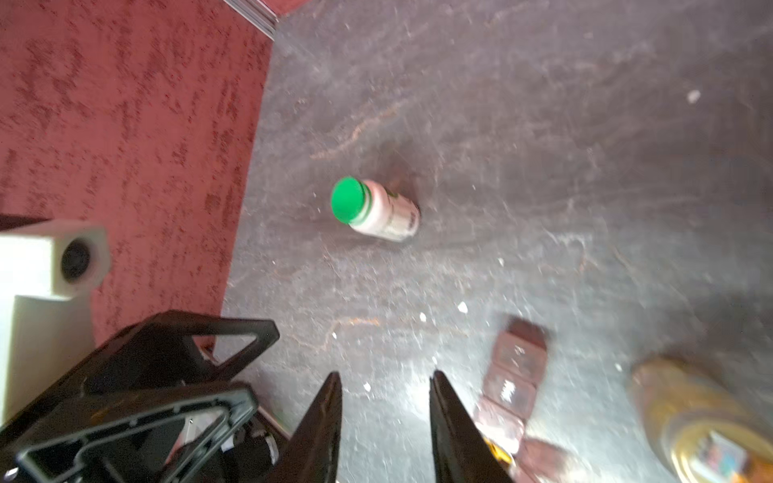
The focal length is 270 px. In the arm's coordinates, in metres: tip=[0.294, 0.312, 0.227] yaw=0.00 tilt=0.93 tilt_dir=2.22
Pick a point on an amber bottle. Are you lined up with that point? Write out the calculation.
Amber bottle: pixel (702, 423)
Where the gripper would land if lowered straight down: (511, 335)
Gap right in the image ~ 0.094 m
Gap up in the image ~ -0.024 m
Image right, in the arm's axes = (cos(yaw), sin(yaw)) = (cos(0.00), sin(0.00)) = (1.000, 0.000)
Image up, in the arm's axes = (-sin(yaw), cos(yaw)) = (0.000, 1.000)
Move = gap right * image right + gap up * image up = 0.094 * (1.000, 0.000) + (-0.024) * (0.000, 1.000) = (0.094, -0.024) m
New position = tip + move = (0.294, 0.312) + (0.094, -0.024) = (0.388, 0.288) m
Distance to move = sqrt(0.094**2 + (-0.024)**2) = 0.097 m
Lined up (within 0.02 m)? 0.097 >= 0.02, so no
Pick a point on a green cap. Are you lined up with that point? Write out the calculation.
Green cap: pixel (348, 201)
Where the gripper would land if lowered straight down: (511, 335)
Gap right in the image ~ -0.110 m
Gap up in the image ~ 0.114 m
Image right, in the arm's axes = (cos(yaw), sin(yaw)) = (cos(0.00), sin(0.00)) = (1.000, 0.000)
Image up, in the arm's axes = (-sin(yaw), cos(yaw)) = (0.000, 1.000)
Move = gap right * image right + gap up * image up = -0.110 * (1.000, 0.000) + 0.114 * (0.000, 1.000) = (-0.110, 0.114) m
New position = tip + move = (0.294, 0.312) + (-0.110, 0.114) = (0.184, 0.426) m
Distance to move = sqrt((-0.110)**2 + 0.114**2) = 0.158 m
Lined up (within 0.02 m)? 0.158 >= 0.02, so no
